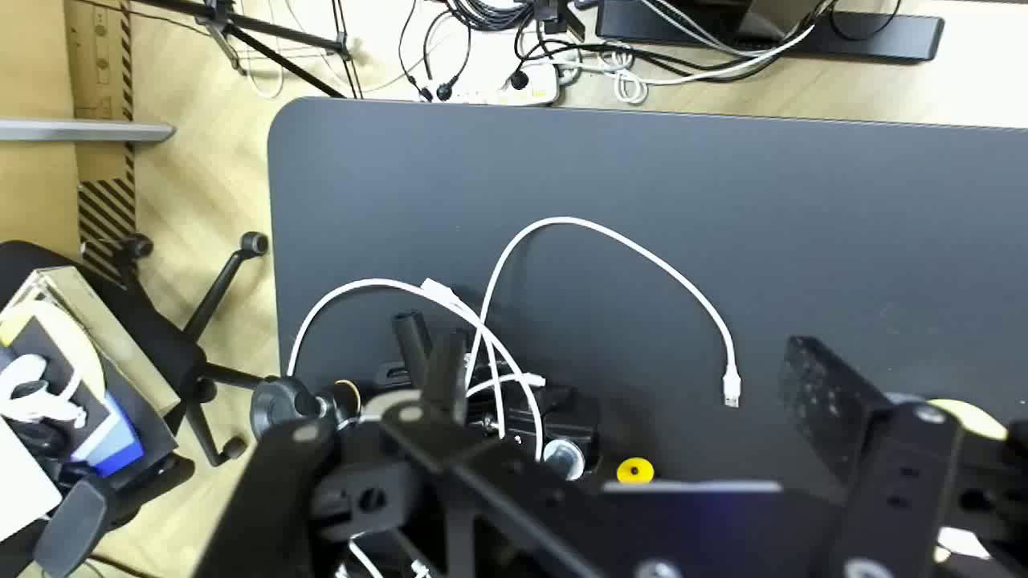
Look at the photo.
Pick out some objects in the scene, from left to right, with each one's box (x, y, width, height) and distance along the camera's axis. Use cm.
1. black office chair: [0, 232, 269, 234], 122.3 cm
2. white power strip: [450, 65, 110, 41], 127.6 cm
3. white USB cable: [471, 217, 270, 191], 52.8 cm
4. black monitor: [596, 0, 348, 62], 107.4 cm
5. yellow round ring: [617, 457, 38, 27], 54.6 cm

